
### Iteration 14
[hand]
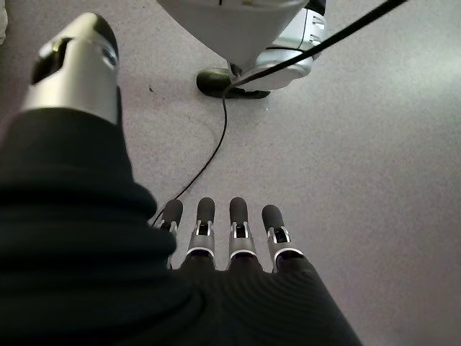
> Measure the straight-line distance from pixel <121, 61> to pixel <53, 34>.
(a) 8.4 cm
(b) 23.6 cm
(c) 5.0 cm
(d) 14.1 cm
b
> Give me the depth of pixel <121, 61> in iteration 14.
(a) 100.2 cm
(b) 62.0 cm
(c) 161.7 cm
b

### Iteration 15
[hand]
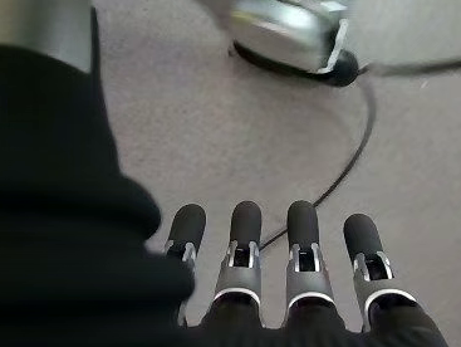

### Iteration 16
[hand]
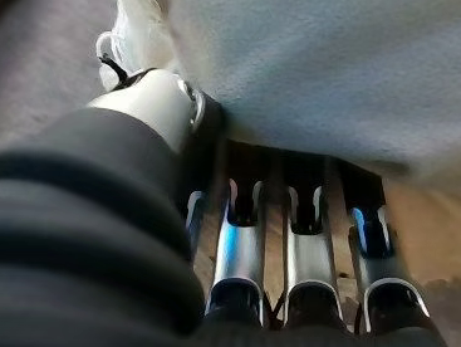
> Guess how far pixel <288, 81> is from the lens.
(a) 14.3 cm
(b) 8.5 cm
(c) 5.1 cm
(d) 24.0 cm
b

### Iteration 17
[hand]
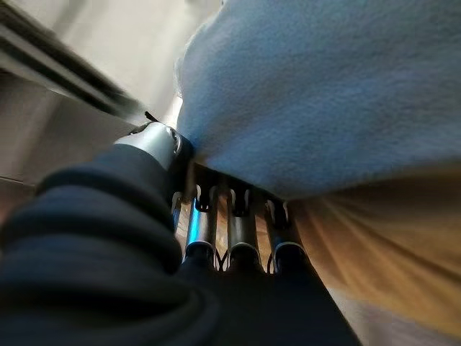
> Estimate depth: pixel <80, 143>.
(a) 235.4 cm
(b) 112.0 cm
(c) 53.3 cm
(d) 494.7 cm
c
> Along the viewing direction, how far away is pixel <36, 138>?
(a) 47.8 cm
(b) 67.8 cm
a
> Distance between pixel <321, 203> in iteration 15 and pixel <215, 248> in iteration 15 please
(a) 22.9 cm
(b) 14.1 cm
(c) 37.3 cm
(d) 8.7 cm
b
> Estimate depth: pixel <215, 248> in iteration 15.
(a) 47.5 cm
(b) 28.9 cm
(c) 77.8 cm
a
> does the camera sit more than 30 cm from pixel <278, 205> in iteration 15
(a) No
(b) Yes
b
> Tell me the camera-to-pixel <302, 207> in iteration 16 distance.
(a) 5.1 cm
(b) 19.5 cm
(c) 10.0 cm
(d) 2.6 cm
c
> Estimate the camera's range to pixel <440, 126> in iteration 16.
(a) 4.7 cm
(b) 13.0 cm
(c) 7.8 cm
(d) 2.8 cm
c
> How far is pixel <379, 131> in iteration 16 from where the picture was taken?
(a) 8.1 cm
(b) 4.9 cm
a
